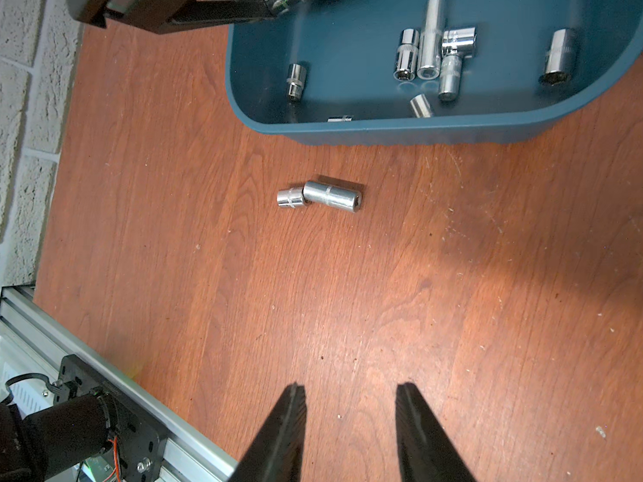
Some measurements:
Distance of the shallow teal-blue plastic storage box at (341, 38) from the gripper fingertips?
a) 16 cm
b) 26 cm

b) 26 cm

What advance is still needed to bring the fingertips level with the long chrome cylindrical socket at (407, 49)?
a) 19 cm
b) 31 cm

a) 19 cm

How far is the long chrome cylindrical socket at (407, 49) laterally from where the fingertips are?
a) left: 4 cm
b) right: 4 cm

b) right: 4 cm

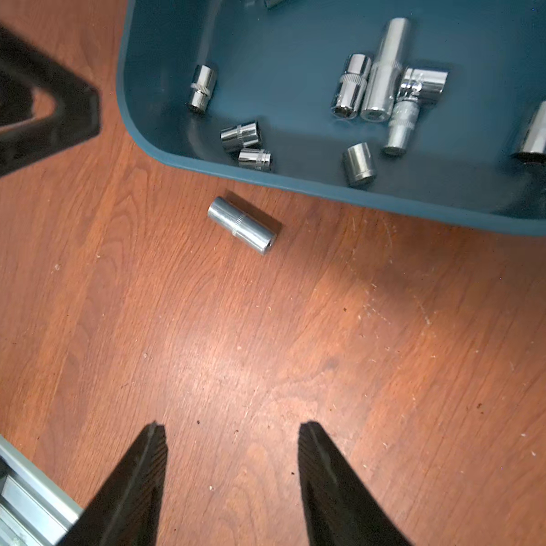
Distance of the long chrome cylindrical socket at (228, 217) from the gripper fingertips?
a) 20 cm
b) 30 cm
c) 14 cm

c) 14 cm

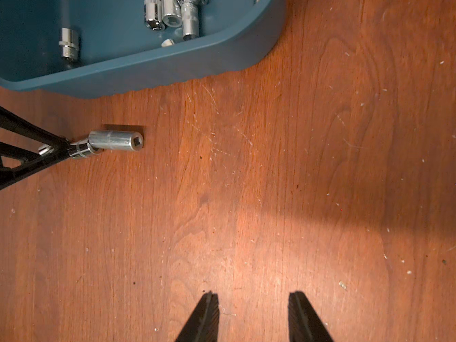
Distance of the long chrome cylindrical socket at (153, 4) from the gripper fingertips?
a) 53 cm
b) 23 cm
c) 35 cm

b) 23 cm

